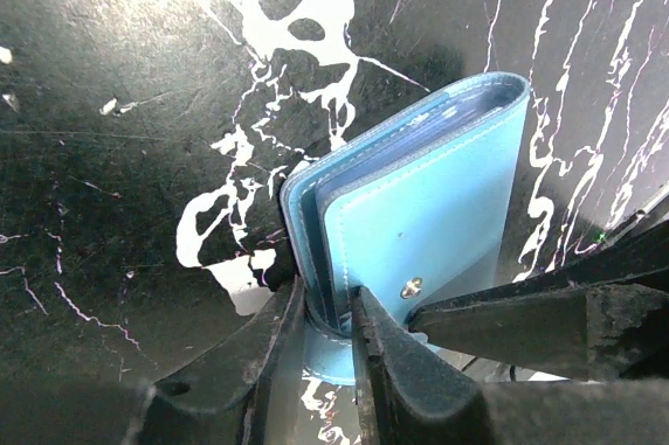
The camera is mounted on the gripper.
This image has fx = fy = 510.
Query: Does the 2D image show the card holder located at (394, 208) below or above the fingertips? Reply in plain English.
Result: The card holder located at (394, 208) appears above the fingertips in the 2D image.
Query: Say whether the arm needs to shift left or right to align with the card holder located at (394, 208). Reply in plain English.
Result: Looks like right.
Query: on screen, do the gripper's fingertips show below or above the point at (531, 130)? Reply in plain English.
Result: The gripper's fingertips appear below the point at (531, 130) in the frame.
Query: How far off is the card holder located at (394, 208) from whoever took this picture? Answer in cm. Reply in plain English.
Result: Its depth is about 13.1cm.
